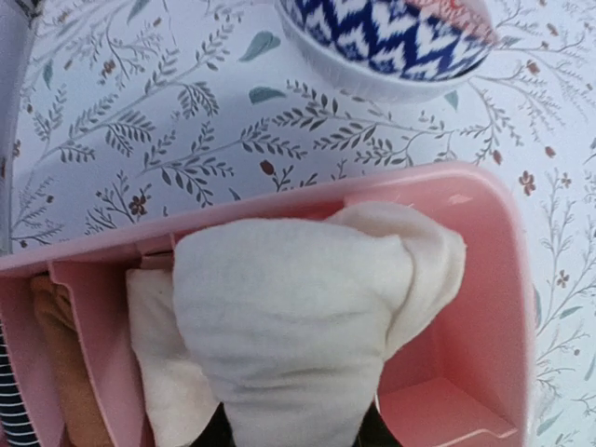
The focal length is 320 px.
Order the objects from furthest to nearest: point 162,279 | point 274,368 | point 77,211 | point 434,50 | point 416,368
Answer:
point 77,211
point 416,368
point 162,279
point 434,50
point 274,368

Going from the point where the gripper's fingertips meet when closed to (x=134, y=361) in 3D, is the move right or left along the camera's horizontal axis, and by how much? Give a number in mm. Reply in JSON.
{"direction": "left", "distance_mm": 88}

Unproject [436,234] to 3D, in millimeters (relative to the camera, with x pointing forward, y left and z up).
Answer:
(84, -40, -4)

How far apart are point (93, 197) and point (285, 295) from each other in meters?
0.182

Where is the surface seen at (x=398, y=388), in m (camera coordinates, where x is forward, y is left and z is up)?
(0.161, -0.060, -0.099)

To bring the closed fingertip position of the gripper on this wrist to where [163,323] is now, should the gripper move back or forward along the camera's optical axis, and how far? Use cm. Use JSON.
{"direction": "forward", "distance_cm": 4.4}

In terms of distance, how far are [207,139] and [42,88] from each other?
170mm

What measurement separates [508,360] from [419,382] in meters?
0.073

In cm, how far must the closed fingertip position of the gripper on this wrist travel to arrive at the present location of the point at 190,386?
6.5

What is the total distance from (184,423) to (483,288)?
0.153 m

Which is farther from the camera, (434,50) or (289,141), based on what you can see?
(289,141)

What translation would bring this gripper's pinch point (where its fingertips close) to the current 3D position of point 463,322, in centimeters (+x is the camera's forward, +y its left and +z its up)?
(4.2, -8.2, 0.1)

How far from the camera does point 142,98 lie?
19.0 cm

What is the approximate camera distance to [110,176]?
0.186 metres

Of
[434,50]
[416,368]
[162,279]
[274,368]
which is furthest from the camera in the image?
[416,368]

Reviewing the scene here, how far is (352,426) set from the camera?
0.060 metres

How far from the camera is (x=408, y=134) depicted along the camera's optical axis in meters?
0.187

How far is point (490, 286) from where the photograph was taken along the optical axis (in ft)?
0.366

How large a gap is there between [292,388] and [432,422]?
10.5 centimetres

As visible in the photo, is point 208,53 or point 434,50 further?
point 208,53

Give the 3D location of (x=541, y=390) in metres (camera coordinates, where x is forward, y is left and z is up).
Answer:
(0.169, -0.190, -0.133)

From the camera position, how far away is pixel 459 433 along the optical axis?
0.106 meters

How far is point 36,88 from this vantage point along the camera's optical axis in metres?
0.194

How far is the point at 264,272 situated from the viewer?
0.065m

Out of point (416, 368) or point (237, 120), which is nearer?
point (416, 368)

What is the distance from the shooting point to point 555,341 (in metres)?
0.173

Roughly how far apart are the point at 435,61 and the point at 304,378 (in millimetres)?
118
